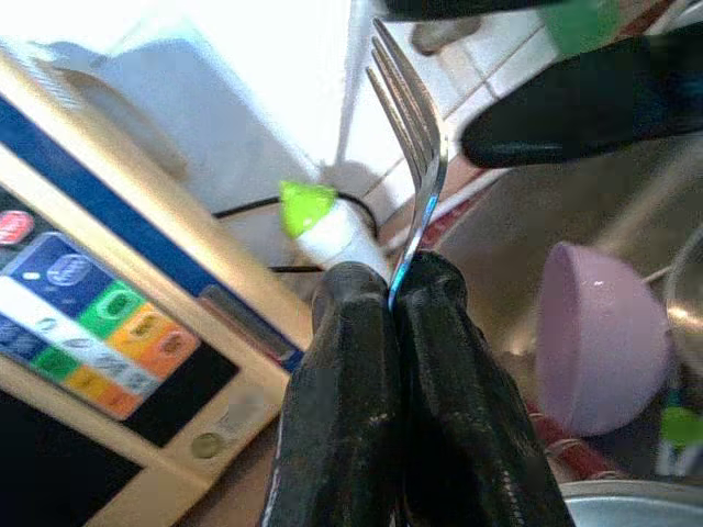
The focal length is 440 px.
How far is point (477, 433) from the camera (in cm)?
5.6
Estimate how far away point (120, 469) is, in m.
0.26
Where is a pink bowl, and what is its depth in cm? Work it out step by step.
Position in the image: (604, 342)
Opposite edges: (598, 435), (608, 257)
Apparent size = √((608 − 598)² + (435 − 257)²) = 178 px
Actual size ≈ 11.8 cm
Distance from the camera = focal length × actual size ÷ apparent size = 440 × 11.8 ÷ 178 = 29.2 cm
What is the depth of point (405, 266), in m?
0.09
